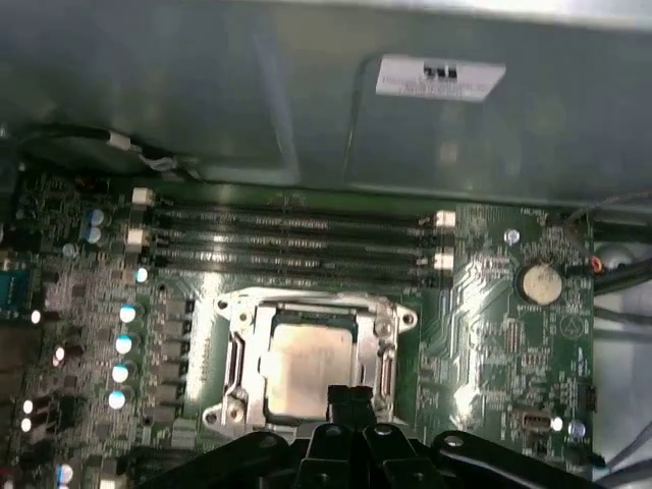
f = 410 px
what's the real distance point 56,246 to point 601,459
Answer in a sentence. Taking depth into account, point 56,246 and point 601,459 are 28.6 centimeters apart.
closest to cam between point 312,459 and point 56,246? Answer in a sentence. Looking at point 312,459 and point 56,246, what sits nearer the lens is point 312,459.
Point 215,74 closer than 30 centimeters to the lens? yes
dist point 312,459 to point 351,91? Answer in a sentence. distance from point 312,459 to point 351,91 is roughly 9.6 centimeters
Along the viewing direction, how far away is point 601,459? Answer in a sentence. The distance from the camera to point 601,459 is 18.5 centimeters.
